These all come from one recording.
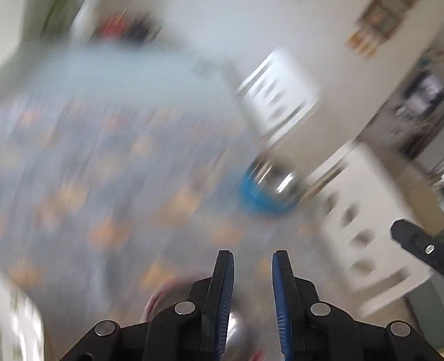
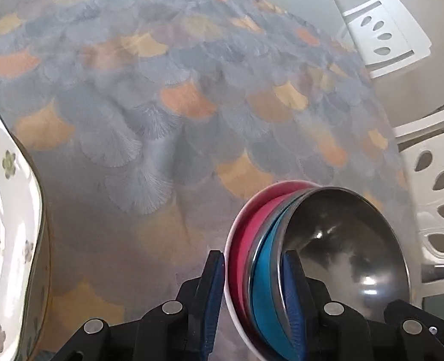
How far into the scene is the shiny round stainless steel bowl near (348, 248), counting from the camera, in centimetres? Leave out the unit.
17
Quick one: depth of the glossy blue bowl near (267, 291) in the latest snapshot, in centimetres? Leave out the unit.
11
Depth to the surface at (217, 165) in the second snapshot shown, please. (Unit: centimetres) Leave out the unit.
24
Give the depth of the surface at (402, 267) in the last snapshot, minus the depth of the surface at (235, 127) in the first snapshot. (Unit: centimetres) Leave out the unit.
-56
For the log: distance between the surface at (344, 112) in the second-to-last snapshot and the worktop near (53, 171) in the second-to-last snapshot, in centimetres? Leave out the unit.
155
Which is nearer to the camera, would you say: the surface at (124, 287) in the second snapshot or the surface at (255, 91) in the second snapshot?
surface at (124, 287) in the second snapshot
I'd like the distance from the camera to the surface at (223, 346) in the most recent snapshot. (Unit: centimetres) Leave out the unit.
18
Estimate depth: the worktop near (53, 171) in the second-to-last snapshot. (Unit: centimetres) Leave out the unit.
38
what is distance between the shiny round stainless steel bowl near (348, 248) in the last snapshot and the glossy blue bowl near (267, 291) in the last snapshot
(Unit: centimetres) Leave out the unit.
9
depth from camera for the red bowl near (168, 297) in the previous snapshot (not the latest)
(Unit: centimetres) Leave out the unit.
27
